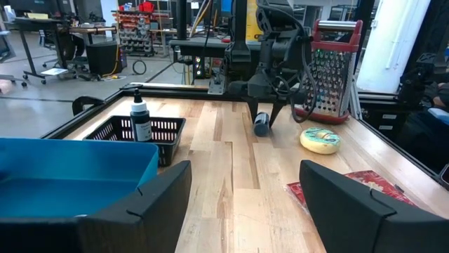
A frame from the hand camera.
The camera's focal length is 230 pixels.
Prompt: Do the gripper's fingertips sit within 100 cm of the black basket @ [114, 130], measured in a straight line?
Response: Yes

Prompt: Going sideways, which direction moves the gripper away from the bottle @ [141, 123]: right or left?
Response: Right

